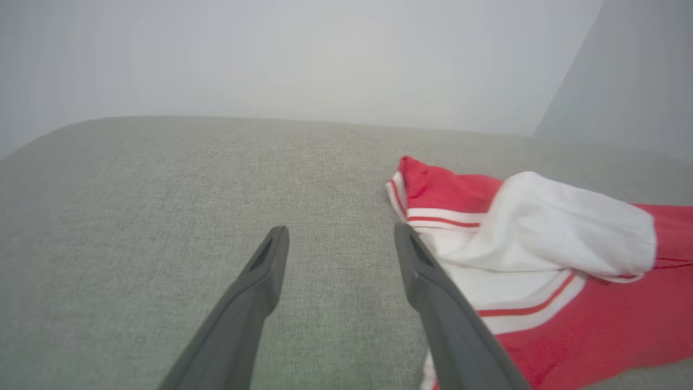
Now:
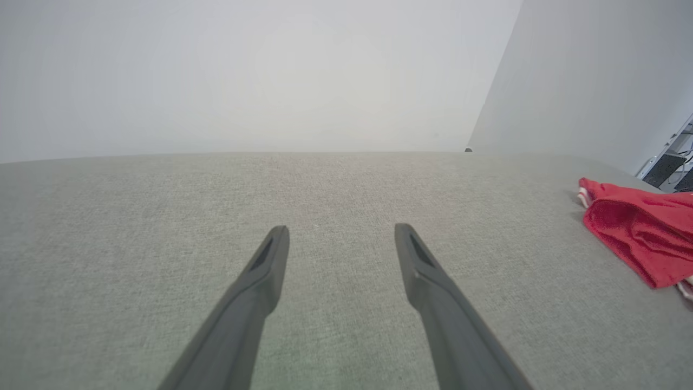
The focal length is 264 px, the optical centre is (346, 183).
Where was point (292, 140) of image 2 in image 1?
[357, 115]
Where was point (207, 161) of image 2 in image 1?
[297, 124]
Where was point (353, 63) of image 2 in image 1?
[425, 43]
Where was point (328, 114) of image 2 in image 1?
[395, 92]
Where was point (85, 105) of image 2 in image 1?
[187, 73]
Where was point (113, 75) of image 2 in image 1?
[213, 47]
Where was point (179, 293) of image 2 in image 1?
[295, 216]
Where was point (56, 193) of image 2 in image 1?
[183, 139]
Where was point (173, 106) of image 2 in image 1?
[258, 78]
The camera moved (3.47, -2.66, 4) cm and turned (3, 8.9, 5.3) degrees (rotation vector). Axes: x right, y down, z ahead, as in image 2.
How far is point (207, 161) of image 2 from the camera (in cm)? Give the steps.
In image 1: (297, 124)
Lens distortion: small
Without the rotation = (297, 124) rotated by (-3, -8.9, -5.3) degrees = (249, 143)
Disparity in x = 249 - 207 = 42 px
Pixels from centre = 249 - 346 = -97 px
Depth = (focal length × move right - pixels from centre × move ahead) / disparity = (264 × 3.47 - (-97) × 4) / 42 = (916.08 - (-388)) / 42 = 1304.08 / 42 = 31.0 cm
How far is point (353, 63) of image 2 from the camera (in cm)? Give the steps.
In image 1: (425, 43)
Lens distortion: small
Without the rotation = (425, 43) rotated by (-3, -8.9, -5.3) degrees = (369, 60)
Disparity in x = 369 - 353 = 16 px
Pixels from centre = 369 - 346 = 23 px
Depth = (focal length × move right - pixels from centre × move ahead) / disparity = (264 × 3.47 - 23 × 4) / 16 = (916.08 - 92) / 16 = 824.08 / 16 = 51.5 cm
